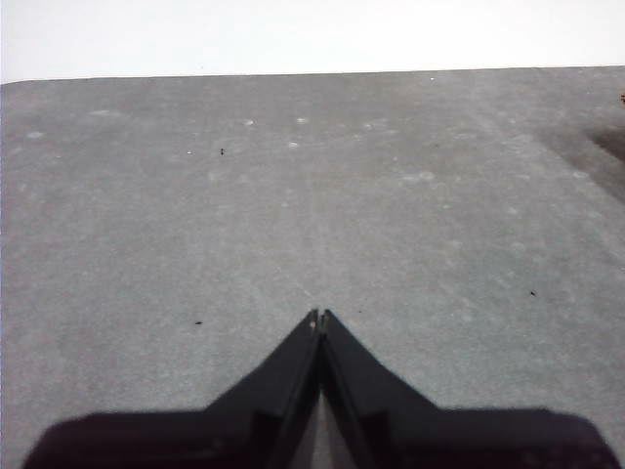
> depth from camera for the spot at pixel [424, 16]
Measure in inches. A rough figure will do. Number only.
27
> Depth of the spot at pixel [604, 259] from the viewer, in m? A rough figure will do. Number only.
0.33
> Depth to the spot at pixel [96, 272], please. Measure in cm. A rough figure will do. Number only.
31
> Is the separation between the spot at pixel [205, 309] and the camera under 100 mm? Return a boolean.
false
